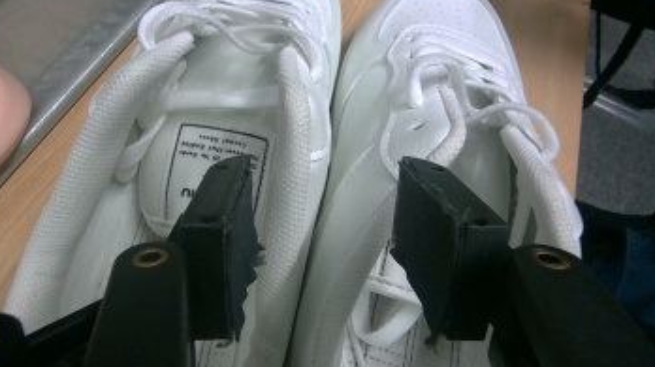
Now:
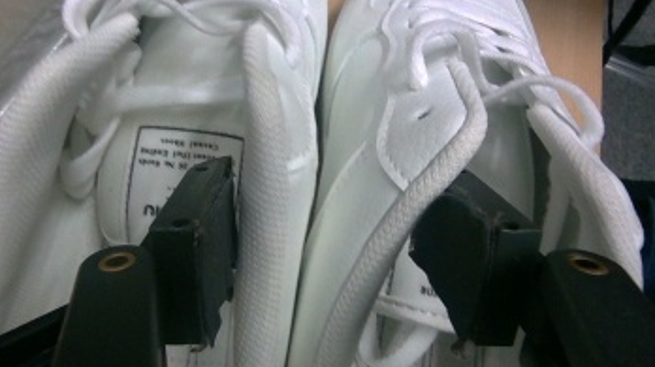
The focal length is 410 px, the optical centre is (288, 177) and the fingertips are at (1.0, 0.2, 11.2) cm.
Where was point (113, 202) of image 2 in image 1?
[155, 185]
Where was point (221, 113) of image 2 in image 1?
[250, 117]
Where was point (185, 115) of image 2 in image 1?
[220, 117]
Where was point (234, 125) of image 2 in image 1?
[260, 127]
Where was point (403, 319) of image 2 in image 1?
[393, 296]
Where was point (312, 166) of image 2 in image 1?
[326, 160]
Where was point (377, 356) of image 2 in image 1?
[368, 330]
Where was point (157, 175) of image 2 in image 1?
[194, 164]
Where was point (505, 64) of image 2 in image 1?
[488, 93]
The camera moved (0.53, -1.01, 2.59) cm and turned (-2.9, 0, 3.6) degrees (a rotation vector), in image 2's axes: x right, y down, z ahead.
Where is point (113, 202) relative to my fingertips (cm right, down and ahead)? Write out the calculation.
In image 1: (155, 185)
Lens distortion: small
With the camera's turn undone = (155, 185) rotated by (2.9, 0, -3.6) degrees = (155, 173)
Shift in x = 155 - 113 = 42 px
Pixels from centre = 155 - 288 = -133 px
Depth = (focal length * move right - pixels from centre * move ahead) / shift = (410 * 0.53 - (-133) * 2.59) / 42 = (217.3 - (-344.47)) / 42 = 561.77 / 42 = 13.4 cm
Right of the camera = (x - centre x) * depth / focal length = (113 - 288) * 13.4 / 410 = -5.7 cm
Down from the camera = (y - centre y) * depth / focal length = (202 - 177) * 13.4 / 410 = 0.8 cm
From the fingertips = (right, down, depth) - fingertips = (-5.7, 0.8, 13.4) - (1.0, 0.2, 11.2) = (-6.7, 0.6, 2.2) cm
Would the fingertips close on that exact spot? no
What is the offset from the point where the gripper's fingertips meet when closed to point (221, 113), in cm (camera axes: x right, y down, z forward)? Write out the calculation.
In image 1: (250, 117)
Lens distortion: small
With the camera's turn undone = (250, 117) rotated by (2.9, 0, -3.6) degrees = (245, 98)
Shift in x = 245 - 221 = 24 px
Pixels from centre = 245 - 288 = -43 px
Depth = (focal length * move right - pixels from centre * move ahead) / shift = (410 * 0.53 - (-43) * 2.59) / 24 = (217.3 - (-111.37)) / 24 = 328.67 / 24 = 13.7 cm
Right of the camera = (x - centre x) * depth / focal length = (221 - 288) * 13.7 / 410 = -2.2 cm
Down from the camera = (y - centre y) * depth / focal length = (113 - 177) * 13.7 / 410 = -2.1 cm
From the fingertips = (right, down, depth) - fingertips = (-2.2, -2.1, 13.7) - (1.0, 0.2, 11.2) = (-3.2, -2.3, 2.5) cm
Would the fingertips close on that exact spot? no
